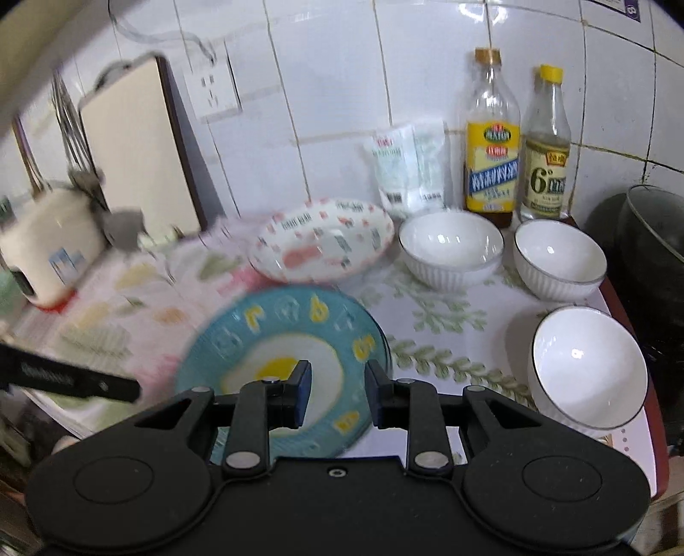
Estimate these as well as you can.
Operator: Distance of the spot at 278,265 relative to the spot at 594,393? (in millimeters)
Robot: 407 mm.
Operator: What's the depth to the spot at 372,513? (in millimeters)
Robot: 44 mm.
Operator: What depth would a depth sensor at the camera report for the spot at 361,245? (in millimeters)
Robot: 432 mm.
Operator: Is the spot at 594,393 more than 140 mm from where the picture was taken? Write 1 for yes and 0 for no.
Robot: 1
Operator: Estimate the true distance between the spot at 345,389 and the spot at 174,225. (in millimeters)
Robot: 482 mm.
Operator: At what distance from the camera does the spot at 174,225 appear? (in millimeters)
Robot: 546 mm.
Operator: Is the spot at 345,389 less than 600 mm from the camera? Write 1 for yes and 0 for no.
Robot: 1
